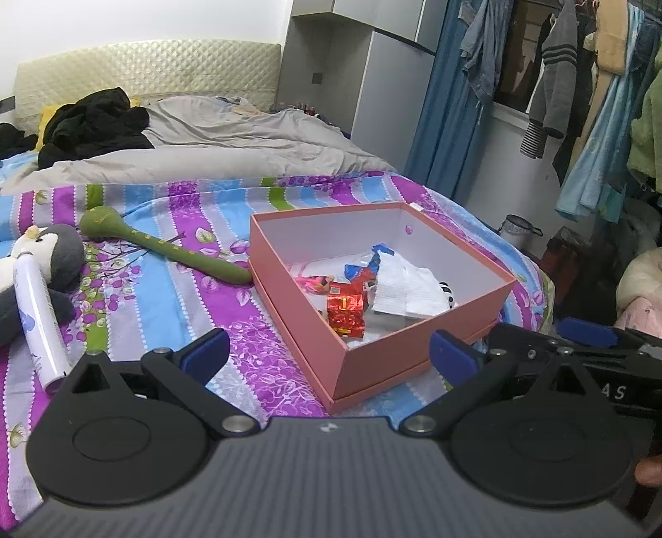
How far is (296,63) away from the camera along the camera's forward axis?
1.949m

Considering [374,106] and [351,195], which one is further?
[374,106]

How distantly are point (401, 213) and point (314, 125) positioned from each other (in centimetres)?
87.3

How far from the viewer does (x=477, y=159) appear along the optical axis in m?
2.250

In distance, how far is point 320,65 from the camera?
205.8cm

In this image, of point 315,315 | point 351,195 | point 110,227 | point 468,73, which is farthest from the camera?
point 468,73

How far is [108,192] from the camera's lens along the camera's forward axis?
595 millimetres

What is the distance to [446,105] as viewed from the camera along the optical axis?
87.13 inches

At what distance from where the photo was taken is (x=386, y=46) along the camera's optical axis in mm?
1765

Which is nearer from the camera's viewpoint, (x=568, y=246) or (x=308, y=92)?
(x=568, y=246)

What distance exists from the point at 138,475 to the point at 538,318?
0.808 meters

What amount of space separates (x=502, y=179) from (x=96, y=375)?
2.614 m

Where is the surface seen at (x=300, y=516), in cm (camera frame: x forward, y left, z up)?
(3.5, 0.5, -3.9)

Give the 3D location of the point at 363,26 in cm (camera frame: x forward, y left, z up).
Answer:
(165.5, -22.5, 159.8)

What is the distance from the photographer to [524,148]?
4.828 ft

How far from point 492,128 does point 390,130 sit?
33.30 inches

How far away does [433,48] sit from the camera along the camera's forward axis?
1987 mm

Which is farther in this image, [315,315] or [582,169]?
[582,169]

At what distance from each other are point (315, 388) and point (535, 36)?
316.5 cm

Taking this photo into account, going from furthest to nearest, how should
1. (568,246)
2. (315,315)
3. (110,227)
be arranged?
1. (568,246)
2. (110,227)
3. (315,315)

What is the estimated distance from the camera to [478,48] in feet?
3.818

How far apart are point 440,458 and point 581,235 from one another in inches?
91.16

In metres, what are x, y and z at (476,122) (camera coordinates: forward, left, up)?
(2.013, -1.120, 1.064)
